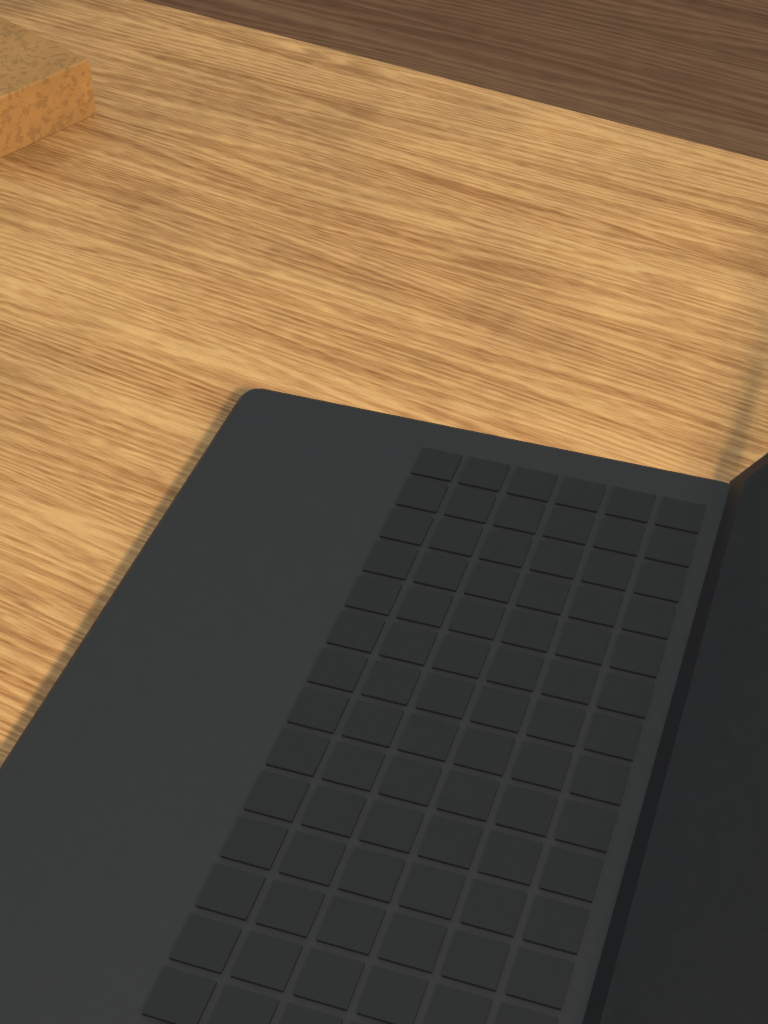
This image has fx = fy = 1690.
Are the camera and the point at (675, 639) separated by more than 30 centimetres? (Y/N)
Y.
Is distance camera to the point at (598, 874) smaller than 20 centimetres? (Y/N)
N.
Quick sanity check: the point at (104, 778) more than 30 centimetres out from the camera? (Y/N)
Y.
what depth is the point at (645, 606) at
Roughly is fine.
59 centimetres.
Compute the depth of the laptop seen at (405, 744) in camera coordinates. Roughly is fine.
55 centimetres.
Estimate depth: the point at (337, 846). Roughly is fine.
52 centimetres.
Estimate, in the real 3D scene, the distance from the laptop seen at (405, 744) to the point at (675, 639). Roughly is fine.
10 centimetres.
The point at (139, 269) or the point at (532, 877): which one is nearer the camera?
The point at (532, 877).
